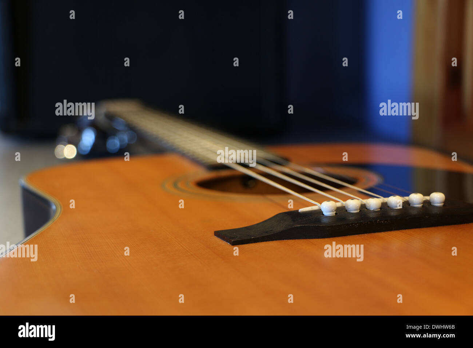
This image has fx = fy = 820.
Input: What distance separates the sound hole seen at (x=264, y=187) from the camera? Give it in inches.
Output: Close to 19.9 inches.
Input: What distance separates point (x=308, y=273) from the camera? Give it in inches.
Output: Close to 13.6 inches.
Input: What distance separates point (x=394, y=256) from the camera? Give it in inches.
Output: Close to 14.0 inches.
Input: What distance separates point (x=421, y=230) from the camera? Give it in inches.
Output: Close to 14.9 inches.
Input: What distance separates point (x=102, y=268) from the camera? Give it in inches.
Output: Close to 13.9 inches.
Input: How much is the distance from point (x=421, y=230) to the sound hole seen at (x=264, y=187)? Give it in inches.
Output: approx 5.7 inches
